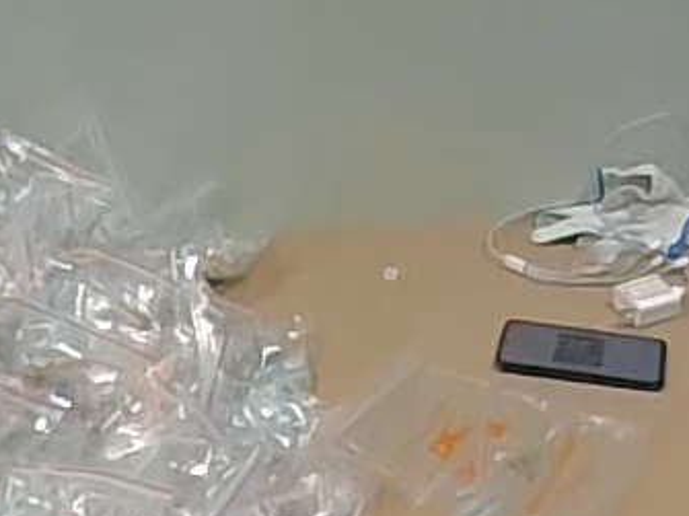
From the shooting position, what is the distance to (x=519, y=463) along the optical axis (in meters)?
1.02

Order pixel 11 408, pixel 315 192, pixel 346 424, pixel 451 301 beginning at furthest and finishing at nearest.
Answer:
pixel 315 192, pixel 451 301, pixel 346 424, pixel 11 408

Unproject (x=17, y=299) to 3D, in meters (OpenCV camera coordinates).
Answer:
(-0.283, 0.035, 1.076)

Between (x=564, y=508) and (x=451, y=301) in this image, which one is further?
(x=451, y=301)

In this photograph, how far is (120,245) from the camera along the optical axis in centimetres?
117.2

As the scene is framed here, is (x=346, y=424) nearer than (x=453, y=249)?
Yes

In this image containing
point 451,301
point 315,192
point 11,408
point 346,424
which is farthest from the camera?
point 315,192

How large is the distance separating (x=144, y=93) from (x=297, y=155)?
176 millimetres

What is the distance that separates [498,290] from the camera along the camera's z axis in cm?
121.8

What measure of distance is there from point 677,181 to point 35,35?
692mm

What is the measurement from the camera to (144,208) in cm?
121.0

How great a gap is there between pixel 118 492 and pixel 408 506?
0.25 m

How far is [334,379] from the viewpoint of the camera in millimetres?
1104

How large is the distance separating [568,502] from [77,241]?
526mm

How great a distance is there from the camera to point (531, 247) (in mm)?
1276

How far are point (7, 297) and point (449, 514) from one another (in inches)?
16.85

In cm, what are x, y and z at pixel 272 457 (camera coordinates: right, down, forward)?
(-5.6, 15.9, 96.6)

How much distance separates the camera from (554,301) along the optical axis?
1191 millimetres

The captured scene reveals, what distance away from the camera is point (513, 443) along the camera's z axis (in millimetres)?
1036

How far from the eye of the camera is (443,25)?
127.4 centimetres

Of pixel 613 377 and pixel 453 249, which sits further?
pixel 453 249

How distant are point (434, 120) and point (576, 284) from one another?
0.25 metres

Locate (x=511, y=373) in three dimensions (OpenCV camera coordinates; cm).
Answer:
(15.7, 10.8, 110.9)
